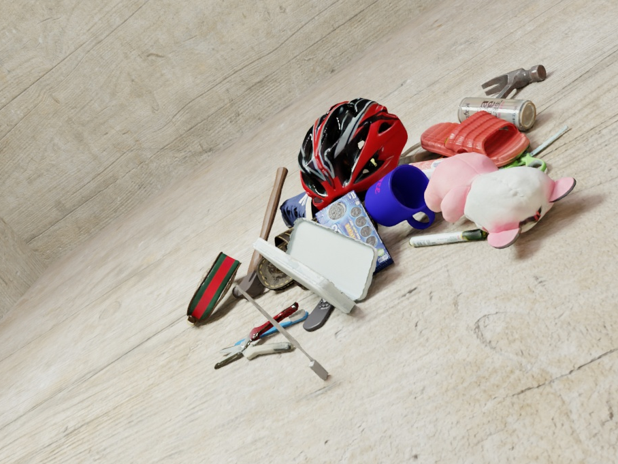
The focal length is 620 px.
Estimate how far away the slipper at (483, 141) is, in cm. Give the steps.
Edges: (430, 127), (528, 146)
True size across the view ≈ 17.8 cm
Size in pixels = √((528 - 430)² + (146 - 127)²) = 100 px
Distance = focal length · true size / size in pixels = 620 · 17.8 / 100 = 110.4 cm
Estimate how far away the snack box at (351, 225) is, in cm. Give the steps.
Edges: (333, 201), (377, 272)
True size across the view ≈ 13.8 cm
Size in pixels = √((377 - 333)² + (272 - 201)²) = 84 px
Distance = focal length · true size / size in pixels = 620 · 13.8 / 84 = 101.9 cm
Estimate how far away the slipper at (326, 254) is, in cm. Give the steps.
Edges: (287, 240), (373, 276)
True size across the view ≈ 16.9 cm
Size in pixels = √((373 - 287)² + (276 - 240)²) = 93 px
Distance = focal length · true size / size in pixels = 620 · 16.9 / 93 = 112.7 cm
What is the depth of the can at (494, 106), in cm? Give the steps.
Edges: (459, 105), (536, 117)
True size across the view ≈ 14.2 cm
Size in pixels = √((536 - 459)² + (117 - 105)²) = 78 px
Distance = focal length · true size / size in pixels = 620 · 14.2 / 78 = 112.9 cm
